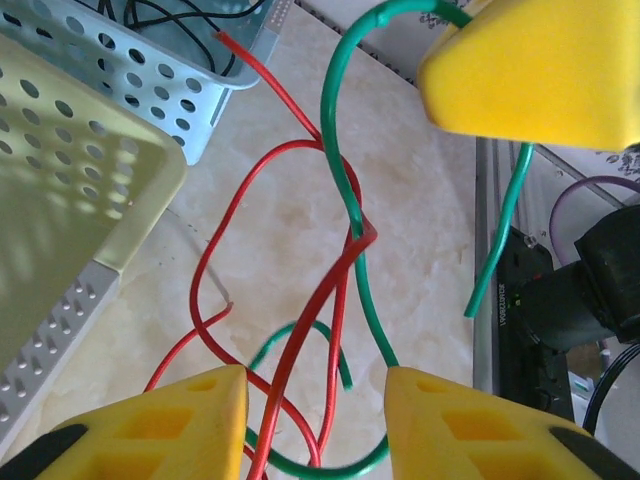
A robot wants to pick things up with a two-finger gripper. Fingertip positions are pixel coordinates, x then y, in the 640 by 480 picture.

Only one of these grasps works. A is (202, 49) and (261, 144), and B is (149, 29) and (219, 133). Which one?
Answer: A

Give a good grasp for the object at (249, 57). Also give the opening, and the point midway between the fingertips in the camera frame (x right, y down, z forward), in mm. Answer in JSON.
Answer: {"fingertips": [[194, 46], [273, 144]], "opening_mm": 70, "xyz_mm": [-41, -77, 203]}

